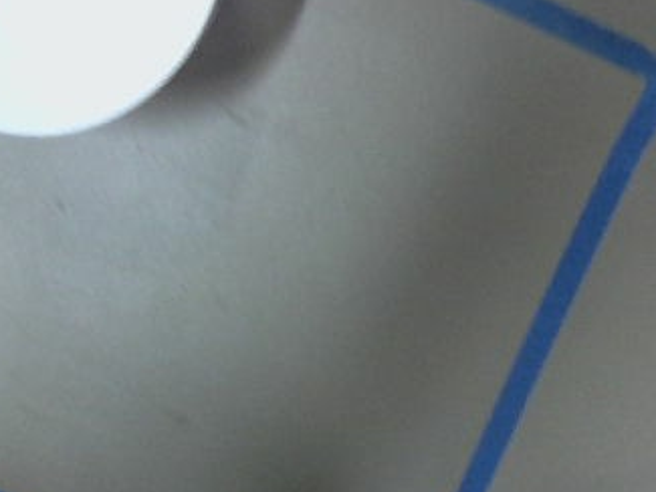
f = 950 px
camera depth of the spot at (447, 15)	30.4 cm.
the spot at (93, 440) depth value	35.3 cm.
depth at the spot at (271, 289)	33.3 cm.
